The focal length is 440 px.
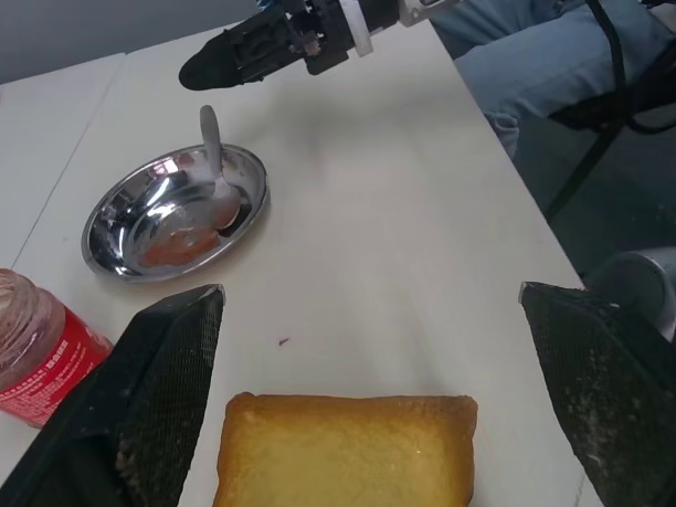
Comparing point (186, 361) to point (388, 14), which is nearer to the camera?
point (186, 361)

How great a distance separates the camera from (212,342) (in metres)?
0.10

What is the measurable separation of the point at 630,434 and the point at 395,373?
0.17 metres

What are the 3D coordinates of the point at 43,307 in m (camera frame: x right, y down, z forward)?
(-0.143, 0.026, 0.209)

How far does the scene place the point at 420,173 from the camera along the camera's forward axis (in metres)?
0.33

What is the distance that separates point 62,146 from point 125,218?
23.3 centimetres

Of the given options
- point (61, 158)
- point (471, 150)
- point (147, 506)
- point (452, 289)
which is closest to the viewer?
point (147, 506)

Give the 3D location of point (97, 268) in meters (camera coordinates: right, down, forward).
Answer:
(-0.165, 0.011, 0.296)

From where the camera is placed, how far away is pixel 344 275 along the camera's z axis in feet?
0.93

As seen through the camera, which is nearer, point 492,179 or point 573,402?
point 573,402

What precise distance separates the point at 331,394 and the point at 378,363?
0.099 feet

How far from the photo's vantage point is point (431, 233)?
0.29 metres

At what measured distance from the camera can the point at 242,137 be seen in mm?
414

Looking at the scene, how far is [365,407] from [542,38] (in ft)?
2.69

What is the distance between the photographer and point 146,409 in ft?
0.20

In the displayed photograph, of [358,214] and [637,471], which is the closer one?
[637,471]

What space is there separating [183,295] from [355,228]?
22.4 centimetres

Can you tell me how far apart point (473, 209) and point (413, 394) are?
138 millimetres

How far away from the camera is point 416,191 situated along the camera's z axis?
1.057 ft

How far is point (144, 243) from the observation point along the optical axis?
328 millimetres

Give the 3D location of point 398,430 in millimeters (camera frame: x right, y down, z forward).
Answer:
(25, 74, 182)

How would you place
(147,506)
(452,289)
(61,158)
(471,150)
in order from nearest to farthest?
(147,506)
(452,289)
(471,150)
(61,158)

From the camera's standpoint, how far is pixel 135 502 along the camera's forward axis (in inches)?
2.35
